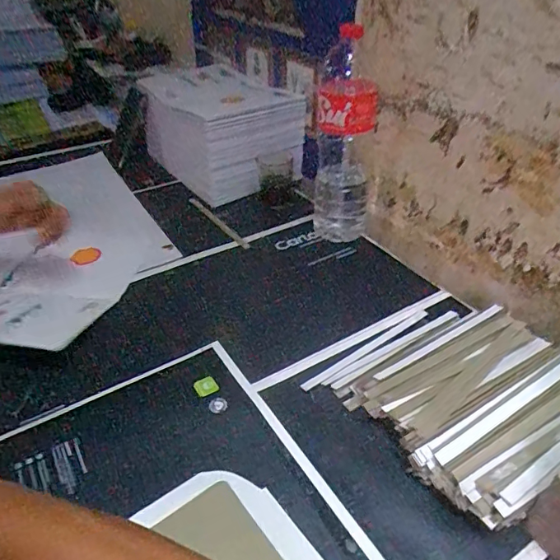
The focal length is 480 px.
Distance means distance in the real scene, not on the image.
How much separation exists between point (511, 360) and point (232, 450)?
31.3 cm

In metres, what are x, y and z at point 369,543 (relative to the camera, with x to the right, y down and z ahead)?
(0.078, 0.230, 0.414)

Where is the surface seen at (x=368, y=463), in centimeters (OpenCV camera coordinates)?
(8.7, 18.1, 47.0)

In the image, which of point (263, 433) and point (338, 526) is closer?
point (338, 526)

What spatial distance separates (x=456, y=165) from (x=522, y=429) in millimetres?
375

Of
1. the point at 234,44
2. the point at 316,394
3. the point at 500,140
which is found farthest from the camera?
the point at 234,44

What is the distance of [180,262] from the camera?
2.424 ft

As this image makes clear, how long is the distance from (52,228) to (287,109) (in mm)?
439

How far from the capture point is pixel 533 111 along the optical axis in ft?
1.831

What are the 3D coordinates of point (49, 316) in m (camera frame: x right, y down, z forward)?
(-0.294, 0.047, 0.605)

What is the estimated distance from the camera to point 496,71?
58.1cm

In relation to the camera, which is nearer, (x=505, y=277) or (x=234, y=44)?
(x=505, y=277)

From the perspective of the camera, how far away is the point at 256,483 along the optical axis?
0.466 meters

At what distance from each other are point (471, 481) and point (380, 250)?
1.363 ft

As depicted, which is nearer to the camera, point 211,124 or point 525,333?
point 525,333

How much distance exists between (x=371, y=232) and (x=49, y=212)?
51.2 centimetres

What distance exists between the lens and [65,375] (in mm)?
565

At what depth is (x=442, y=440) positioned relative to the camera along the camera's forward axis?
1.443 feet

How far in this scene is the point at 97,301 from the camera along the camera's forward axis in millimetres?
659

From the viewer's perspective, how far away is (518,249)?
645 millimetres

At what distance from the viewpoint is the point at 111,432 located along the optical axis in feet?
1.669

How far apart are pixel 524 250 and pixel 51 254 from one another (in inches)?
26.93

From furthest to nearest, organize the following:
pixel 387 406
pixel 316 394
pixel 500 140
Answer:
pixel 500 140
pixel 316 394
pixel 387 406
